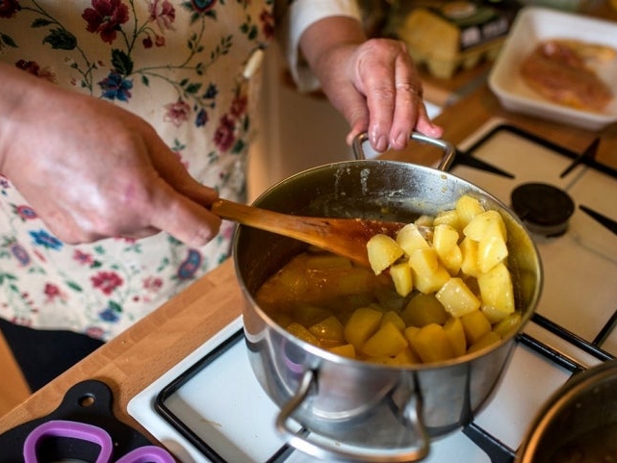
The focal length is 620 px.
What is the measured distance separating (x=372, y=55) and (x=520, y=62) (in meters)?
0.58

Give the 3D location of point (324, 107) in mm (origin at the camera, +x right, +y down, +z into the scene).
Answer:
(37, -282, 1408)

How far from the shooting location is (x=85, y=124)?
0.42 meters

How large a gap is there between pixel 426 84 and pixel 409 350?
0.80m

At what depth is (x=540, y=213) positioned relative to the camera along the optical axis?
31.6 inches

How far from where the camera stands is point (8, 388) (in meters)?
1.41

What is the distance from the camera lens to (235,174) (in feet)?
3.03

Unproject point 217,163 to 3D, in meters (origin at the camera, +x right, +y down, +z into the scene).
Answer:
(-0.13, -0.10, 0.87)

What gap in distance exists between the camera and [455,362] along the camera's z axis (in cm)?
42

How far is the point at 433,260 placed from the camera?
0.56 m

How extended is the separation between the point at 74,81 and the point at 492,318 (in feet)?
1.64

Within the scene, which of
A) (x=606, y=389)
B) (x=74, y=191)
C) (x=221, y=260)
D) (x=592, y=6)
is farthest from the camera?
(x=592, y=6)

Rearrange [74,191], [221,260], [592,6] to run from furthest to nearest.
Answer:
[592,6] → [221,260] → [74,191]

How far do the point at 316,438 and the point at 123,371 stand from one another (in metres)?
0.20

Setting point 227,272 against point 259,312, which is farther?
point 227,272

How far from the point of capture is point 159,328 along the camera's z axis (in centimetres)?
65

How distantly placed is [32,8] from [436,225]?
458 mm

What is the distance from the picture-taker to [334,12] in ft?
2.83

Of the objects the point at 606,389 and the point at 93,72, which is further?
the point at 93,72

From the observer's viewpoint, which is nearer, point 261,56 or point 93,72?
point 93,72

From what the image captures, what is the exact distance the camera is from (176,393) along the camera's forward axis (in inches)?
23.3

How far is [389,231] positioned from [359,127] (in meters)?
0.15

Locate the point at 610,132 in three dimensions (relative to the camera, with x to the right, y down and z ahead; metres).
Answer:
(0.50, -0.17, 1.03)
